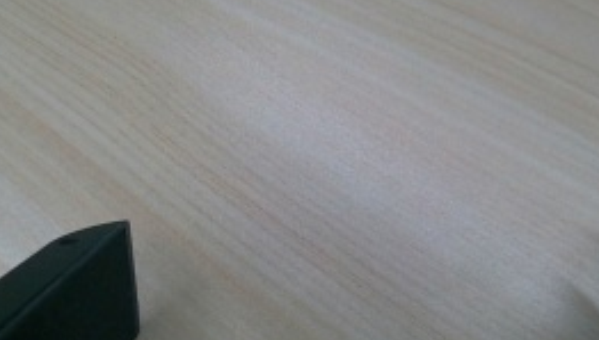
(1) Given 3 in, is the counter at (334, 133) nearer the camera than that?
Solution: nope
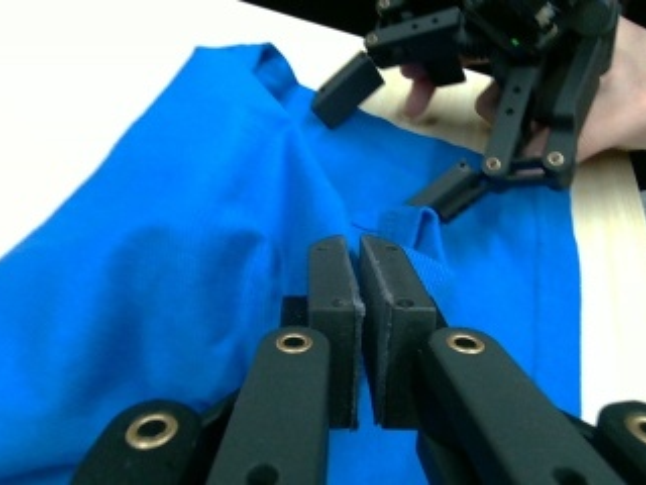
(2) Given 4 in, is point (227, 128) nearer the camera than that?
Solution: nope
